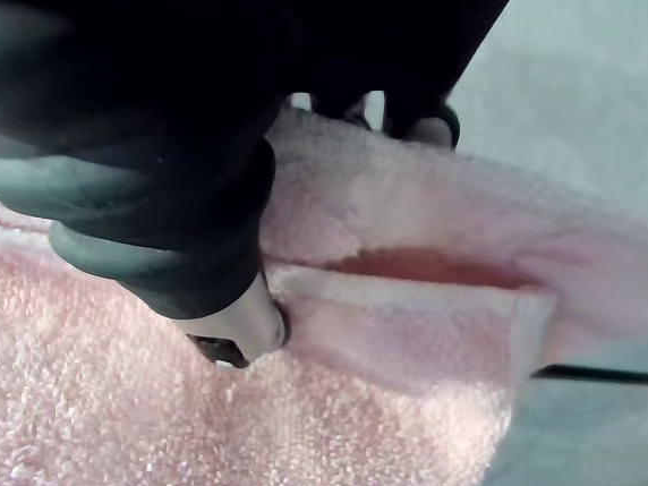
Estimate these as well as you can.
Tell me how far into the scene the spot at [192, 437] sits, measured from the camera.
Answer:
Somewhere near 119 millimeters.
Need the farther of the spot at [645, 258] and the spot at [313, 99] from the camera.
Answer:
That would be the spot at [645, 258].
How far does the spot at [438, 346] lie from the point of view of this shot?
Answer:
The spot at [438, 346] sits about 138 millimeters away.
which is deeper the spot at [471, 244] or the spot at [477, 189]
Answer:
The spot at [471, 244], it's more distant.
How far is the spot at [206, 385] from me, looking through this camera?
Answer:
Looks like 119 millimeters.
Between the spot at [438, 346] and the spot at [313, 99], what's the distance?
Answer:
I'd say 108 millimeters.
